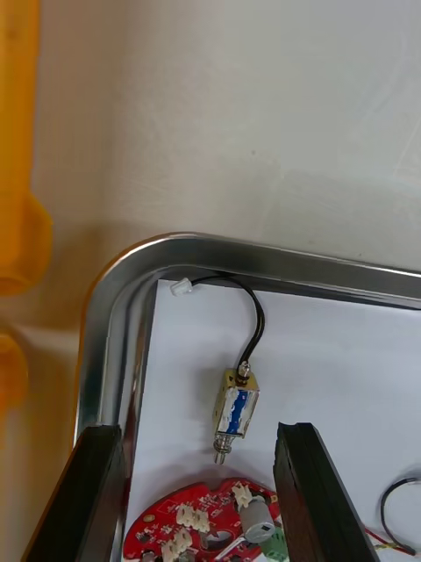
Where along the depth axis is the board at (206,531), counting from the camera (centimetres)?
19.0 cm
Check: point (69,190) nearer than 40 cm to camera?
yes
How far does the board at (206,531) sit from point (210,547) (centimetres)?
1.8 cm
which of point (210,547) and point (304,312) does the camera see from farther away
point (210,547)
Point (58,394) is how far from point (115,436) (centimetres)?
8.8 cm
the depth at point (115,436) (centimetres)?
9.6 cm
Need to know if point (58,394) is further from the camera than point (95,399).
yes
